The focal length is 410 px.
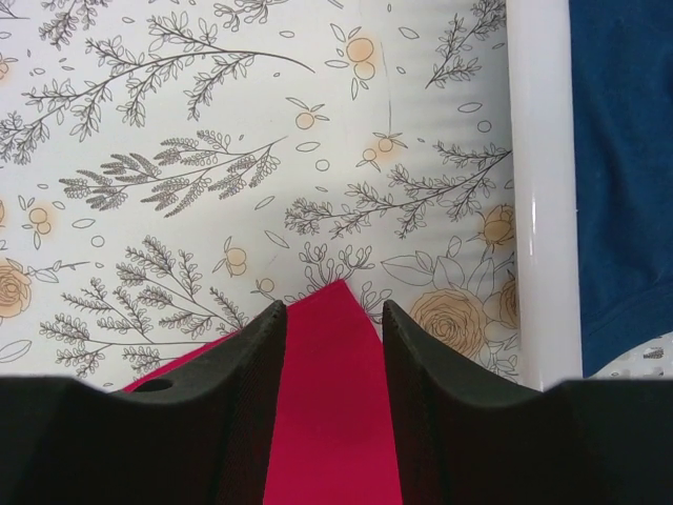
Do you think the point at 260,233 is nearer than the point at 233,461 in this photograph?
No

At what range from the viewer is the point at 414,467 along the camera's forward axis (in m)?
0.09

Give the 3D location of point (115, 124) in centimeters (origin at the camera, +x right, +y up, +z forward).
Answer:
(-10.8, 6.4, 19.8)

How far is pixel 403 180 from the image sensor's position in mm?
198

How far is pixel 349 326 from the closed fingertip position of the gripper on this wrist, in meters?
0.05

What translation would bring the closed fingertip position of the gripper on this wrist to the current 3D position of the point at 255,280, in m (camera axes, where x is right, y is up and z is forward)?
(-0.039, 0.008, 0.052)

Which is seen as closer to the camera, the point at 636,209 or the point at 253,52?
the point at 636,209

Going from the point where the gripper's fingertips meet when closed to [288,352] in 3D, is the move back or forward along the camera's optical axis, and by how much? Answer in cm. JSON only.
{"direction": "forward", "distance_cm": 5.2}

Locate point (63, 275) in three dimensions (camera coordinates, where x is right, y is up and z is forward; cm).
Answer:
(-13.6, -0.9, 20.3)

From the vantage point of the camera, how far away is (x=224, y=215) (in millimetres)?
200

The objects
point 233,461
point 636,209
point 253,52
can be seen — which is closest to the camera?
point 233,461

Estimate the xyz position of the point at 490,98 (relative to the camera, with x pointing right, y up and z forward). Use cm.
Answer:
(7.3, 7.5, 19.5)

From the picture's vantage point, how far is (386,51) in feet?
0.64

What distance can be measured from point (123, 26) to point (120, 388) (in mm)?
177

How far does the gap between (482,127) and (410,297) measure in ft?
0.29

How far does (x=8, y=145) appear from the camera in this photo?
200 millimetres

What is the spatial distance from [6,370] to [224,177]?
14.8 cm

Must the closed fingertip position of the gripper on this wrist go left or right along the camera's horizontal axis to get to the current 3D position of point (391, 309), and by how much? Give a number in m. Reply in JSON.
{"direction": "right", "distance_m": 0.019}

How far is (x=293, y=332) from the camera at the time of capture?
0.20 meters

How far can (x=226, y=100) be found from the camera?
0.646 ft

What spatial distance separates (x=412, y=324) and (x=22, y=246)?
0.651 ft

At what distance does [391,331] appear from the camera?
0.391 ft

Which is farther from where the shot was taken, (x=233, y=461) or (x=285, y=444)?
(x=285, y=444)

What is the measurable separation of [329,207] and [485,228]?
0.07 meters

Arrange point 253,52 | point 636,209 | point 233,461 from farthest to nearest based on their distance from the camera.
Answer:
point 253,52
point 636,209
point 233,461

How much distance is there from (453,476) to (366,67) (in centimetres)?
18.1

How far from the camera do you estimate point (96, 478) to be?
3.9cm
